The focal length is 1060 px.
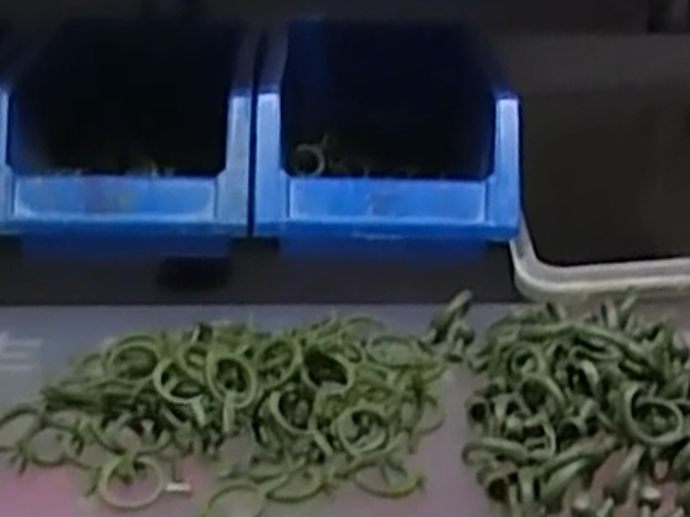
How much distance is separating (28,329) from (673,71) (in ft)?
1.323

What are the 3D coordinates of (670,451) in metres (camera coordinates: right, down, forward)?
(0.112, 0.066, 0.363)

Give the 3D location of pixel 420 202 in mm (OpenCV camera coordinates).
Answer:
(35, -26, 487)

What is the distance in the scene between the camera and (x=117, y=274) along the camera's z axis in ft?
2.340

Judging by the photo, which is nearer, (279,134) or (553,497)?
(553,497)

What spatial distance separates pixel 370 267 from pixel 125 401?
328 mm

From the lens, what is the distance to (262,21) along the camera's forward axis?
59.5 cm

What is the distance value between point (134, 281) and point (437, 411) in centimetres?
36.3

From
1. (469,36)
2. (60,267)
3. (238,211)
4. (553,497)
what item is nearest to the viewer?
(553,497)

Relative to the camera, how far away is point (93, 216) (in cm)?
48.4

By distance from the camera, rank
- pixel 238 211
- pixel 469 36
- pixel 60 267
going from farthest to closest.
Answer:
pixel 60 267, pixel 469 36, pixel 238 211

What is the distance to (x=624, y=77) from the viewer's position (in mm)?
650

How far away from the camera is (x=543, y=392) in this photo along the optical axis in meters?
0.376

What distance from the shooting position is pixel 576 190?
67.8cm

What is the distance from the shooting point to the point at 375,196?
1.596 feet

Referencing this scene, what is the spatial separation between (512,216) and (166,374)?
0.593ft

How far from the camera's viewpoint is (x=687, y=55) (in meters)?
0.629

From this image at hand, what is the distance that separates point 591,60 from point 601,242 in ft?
0.379

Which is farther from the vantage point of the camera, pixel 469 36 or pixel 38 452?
pixel 469 36

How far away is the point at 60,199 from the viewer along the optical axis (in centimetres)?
48.4

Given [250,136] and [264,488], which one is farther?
[250,136]

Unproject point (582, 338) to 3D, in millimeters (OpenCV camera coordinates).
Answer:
(89, 30, 395)

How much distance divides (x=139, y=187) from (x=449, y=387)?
17.0 centimetres
